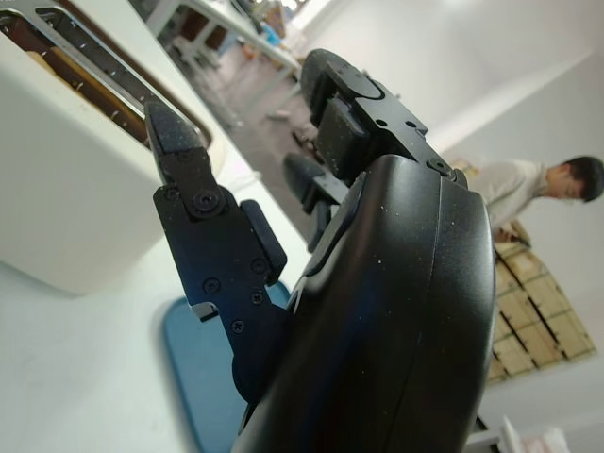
What's the camera depth reading for the spot at pixel (539, 405)? Give it in meters.
Roughly 2.77 metres.

Determine whether the spot at pixel (364, 254) or the spot at pixel (397, 35) is closer to the camera.
The spot at pixel (364, 254), I think.

Estimate the distance between the camera and the spot at pixel (182, 198). Give it in meters.
0.08 metres.

Need depth of the spot at pixel (546, 82) from the camera. Give it in meters.
I'd say 2.26 metres.

what depth is the spot at pixel (188, 16) at
Give it in meters.
The spot at pixel (188, 16) sits about 2.69 metres away.

what's the real distance the spot at pixel (539, 405) to the spot at pixel (188, 16)
Give it in meters.
About 5.14 metres.

How far from the camera would you say the spot at pixel (564, 419) is? Give it in meters.
I'd say 2.67 metres.

